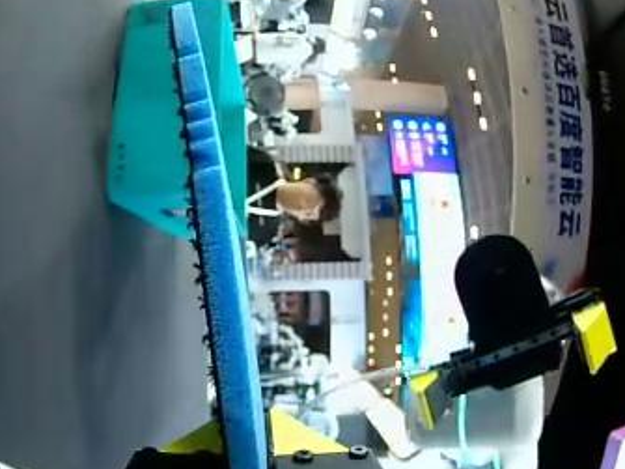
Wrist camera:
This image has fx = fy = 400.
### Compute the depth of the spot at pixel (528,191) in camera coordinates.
5.10 m

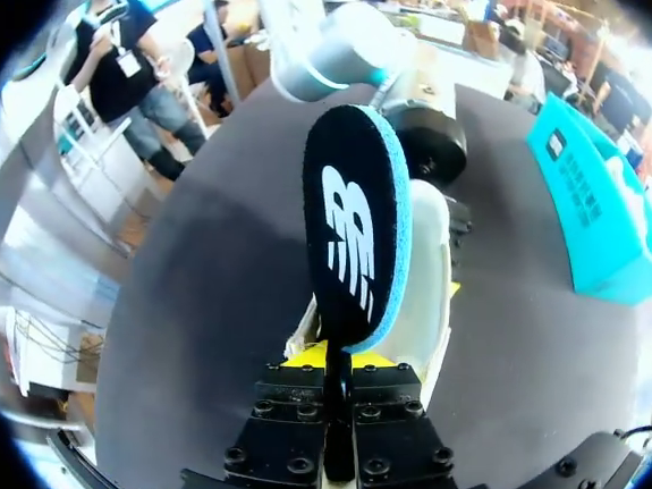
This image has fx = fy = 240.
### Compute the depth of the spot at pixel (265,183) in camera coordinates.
0.31 m

